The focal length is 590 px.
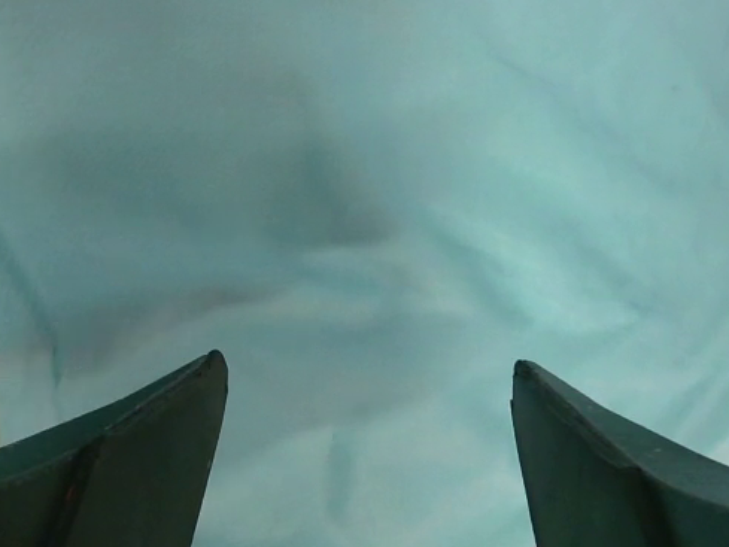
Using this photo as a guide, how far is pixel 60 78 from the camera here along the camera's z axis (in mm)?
148

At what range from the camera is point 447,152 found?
218mm

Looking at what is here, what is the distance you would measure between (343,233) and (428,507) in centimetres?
14.3

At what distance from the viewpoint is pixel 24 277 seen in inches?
6.07

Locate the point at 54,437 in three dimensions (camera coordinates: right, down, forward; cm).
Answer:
(-4.9, 2.6, 9.3)

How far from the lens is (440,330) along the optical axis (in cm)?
24.0

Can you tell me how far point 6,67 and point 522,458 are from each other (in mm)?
153

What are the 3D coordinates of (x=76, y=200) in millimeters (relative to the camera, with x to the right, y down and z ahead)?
(-75, -19, 156)

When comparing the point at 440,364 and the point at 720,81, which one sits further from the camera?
the point at 720,81

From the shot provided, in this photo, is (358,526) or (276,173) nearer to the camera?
(276,173)

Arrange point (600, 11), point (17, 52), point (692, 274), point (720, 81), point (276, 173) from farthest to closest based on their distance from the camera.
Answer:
point (692, 274), point (720, 81), point (600, 11), point (276, 173), point (17, 52)

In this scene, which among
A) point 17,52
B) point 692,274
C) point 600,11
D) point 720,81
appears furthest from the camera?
point 692,274

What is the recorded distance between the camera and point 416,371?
9.40 inches

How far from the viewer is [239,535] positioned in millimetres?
212

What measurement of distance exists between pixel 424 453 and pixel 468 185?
0.387 ft

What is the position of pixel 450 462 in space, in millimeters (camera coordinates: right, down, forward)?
(40, 88, 266)

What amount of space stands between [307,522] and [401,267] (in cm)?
10.8

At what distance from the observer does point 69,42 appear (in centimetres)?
14.7

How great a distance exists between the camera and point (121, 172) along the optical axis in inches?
6.31

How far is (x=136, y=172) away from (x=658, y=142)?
24.8 cm

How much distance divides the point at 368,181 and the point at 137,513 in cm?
13.3

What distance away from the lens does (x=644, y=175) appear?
11.42 inches
